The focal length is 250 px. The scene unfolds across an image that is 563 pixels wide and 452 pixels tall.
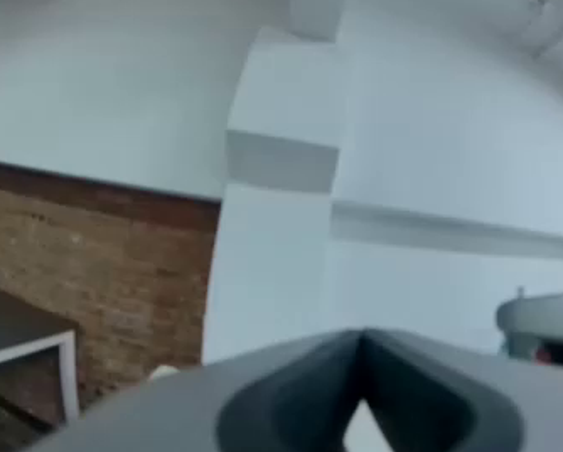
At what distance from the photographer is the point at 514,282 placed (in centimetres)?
105.9

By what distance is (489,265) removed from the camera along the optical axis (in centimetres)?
108.0

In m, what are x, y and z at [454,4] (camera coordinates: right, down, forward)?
(1.199, -1.720, 1.210)

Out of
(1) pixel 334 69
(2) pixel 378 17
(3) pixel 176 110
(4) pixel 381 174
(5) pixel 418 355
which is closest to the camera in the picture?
(5) pixel 418 355

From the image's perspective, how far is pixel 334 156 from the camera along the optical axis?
2.825 feet

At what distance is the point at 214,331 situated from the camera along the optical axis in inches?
35.45

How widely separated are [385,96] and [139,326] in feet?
5.11

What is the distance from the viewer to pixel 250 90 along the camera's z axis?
34.53 inches

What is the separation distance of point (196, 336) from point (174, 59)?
128.4cm

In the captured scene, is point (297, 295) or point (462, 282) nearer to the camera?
point (297, 295)

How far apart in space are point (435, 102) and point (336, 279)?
1072 mm

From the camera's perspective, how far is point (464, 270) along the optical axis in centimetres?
108.1

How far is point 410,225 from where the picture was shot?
1.13 m

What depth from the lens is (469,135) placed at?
1.06 m

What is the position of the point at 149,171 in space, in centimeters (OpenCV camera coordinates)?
(-55.9, -21.6, 105.2)

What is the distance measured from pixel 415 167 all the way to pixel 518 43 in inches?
75.04

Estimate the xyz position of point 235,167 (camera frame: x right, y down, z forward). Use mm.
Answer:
(-175, -211, 947)

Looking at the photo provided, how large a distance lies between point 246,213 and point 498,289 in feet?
4.47

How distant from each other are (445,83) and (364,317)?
1.37 metres

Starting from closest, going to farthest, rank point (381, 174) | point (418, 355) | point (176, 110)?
point (418, 355)
point (381, 174)
point (176, 110)

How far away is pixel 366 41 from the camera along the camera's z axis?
45.65 inches

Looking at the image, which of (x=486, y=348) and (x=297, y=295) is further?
(x=486, y=348)

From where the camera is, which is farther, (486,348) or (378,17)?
(378,17)
